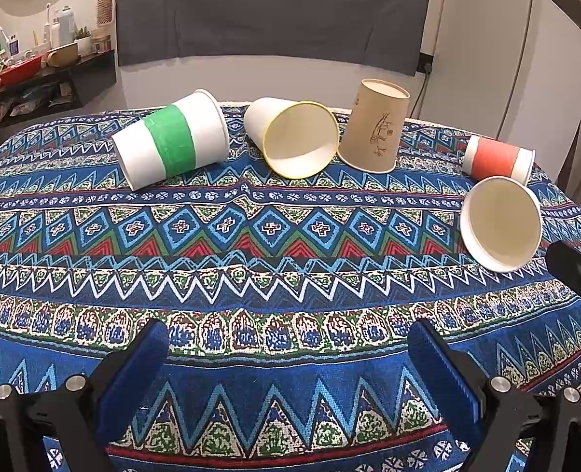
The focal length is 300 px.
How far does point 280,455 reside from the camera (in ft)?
0.339

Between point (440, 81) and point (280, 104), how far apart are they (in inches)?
42.63

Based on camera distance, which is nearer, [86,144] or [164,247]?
[164,247]

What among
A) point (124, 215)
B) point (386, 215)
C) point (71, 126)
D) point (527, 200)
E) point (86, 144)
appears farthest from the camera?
point (71, 126)

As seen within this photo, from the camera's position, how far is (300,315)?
162mm

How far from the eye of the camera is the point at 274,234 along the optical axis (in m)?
0.211

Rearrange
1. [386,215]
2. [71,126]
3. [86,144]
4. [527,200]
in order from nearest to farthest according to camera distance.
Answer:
[527,200], [386,215], [86,144], [71,126]

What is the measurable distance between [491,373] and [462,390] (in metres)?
0.110

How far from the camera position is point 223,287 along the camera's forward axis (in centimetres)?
17.0

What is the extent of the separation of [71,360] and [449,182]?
0.391 metres

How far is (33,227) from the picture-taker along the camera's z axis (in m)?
0.184

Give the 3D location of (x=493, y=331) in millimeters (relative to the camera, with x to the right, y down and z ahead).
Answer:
(139, 65, 160)

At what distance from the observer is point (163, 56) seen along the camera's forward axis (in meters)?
0.840

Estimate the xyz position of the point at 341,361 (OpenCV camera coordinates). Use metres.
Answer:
(0.027, 0.065, 0.143)

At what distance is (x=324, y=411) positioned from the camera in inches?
4.77

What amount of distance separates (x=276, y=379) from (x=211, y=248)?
0.322 ft

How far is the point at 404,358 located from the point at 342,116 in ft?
1.264

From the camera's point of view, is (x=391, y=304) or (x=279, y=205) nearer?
(x=391, y=304)

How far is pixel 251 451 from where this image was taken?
4.06 inches

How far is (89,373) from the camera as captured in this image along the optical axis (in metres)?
0.114

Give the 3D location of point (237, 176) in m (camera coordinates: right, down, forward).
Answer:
(-0.049, -0.055, 0.265)

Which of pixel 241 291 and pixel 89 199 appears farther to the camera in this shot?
pixel 89 199
